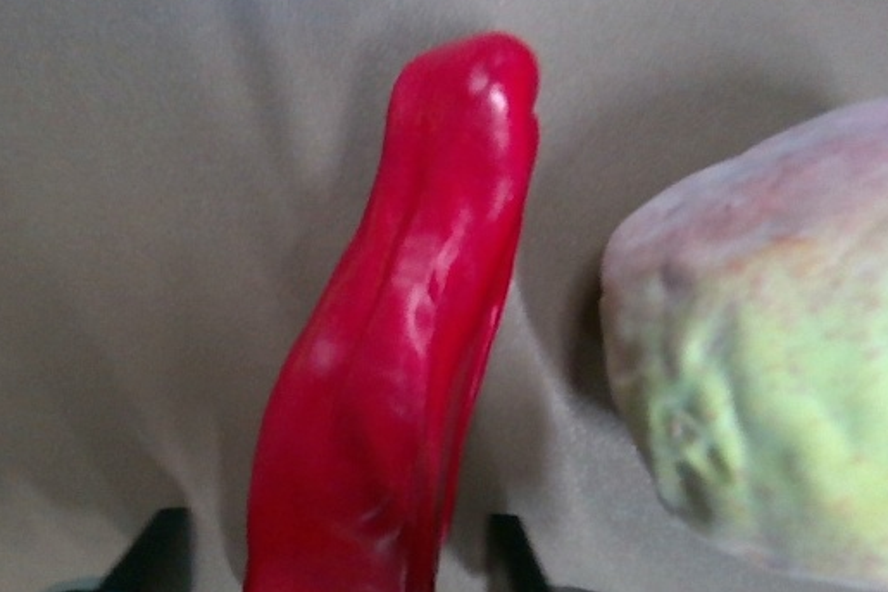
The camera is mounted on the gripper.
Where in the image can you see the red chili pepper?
<385, 392>
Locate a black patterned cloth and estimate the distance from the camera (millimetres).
Can't see any black patterned cloth.
